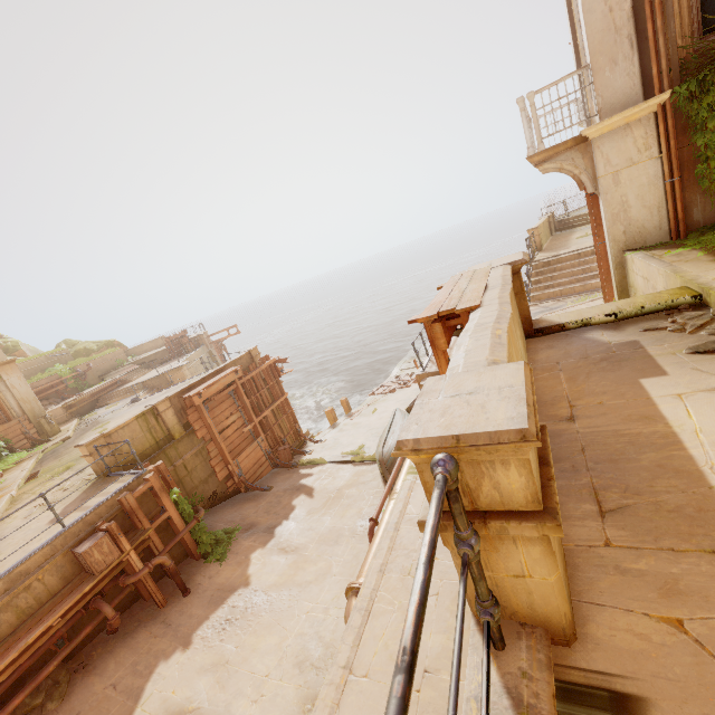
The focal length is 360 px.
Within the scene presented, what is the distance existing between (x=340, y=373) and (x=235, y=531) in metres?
29.0

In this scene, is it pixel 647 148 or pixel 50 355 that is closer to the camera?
pixel 647 148

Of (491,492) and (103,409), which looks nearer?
(491,492)

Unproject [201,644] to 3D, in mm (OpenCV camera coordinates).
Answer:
(-3394, 6240, 7785)

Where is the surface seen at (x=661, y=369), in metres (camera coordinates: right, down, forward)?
(2.84, 0.11, 3.34)

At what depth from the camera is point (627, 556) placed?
188 cm

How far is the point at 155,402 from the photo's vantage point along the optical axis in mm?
12305

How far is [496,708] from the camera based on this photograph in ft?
4.57

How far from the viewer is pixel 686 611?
5.16ft

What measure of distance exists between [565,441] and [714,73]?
6.84 m

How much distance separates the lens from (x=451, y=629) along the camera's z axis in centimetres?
519

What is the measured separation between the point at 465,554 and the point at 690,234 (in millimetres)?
8116

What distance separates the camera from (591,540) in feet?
6.66

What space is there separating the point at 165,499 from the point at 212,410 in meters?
4.71

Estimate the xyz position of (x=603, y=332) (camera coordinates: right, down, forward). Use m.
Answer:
(3.11, -0.32, 4.51)

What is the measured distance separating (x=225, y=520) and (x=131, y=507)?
379cm

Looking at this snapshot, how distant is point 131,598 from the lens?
8867mm

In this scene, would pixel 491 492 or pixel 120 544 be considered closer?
pixel 491 492

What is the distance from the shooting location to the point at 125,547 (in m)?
8.34

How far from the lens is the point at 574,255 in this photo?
14.5 metres

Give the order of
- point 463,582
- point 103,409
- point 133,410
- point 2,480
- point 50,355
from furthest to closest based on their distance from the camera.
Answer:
1. point 50,355
2. point 103,409
3. point 133,410
4. point 2,480
5. point 463,582

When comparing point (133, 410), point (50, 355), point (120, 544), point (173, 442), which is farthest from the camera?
point (50, 355)

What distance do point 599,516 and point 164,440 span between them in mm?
13273
